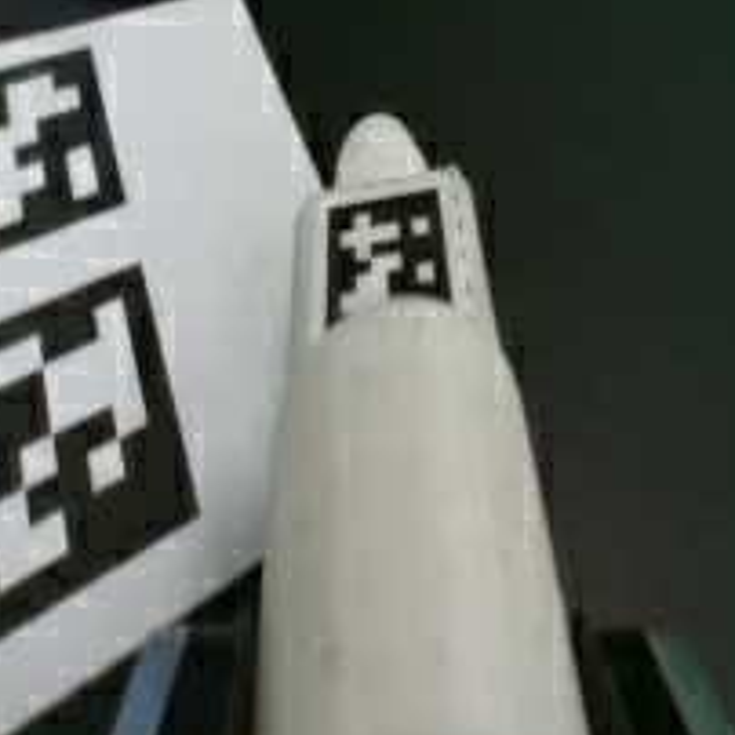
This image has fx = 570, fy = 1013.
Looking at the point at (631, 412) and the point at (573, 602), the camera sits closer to the point at (573, 602).
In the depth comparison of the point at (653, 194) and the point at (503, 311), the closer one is the point at (503, 311).
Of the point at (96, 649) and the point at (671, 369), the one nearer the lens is the point at (96, 649).
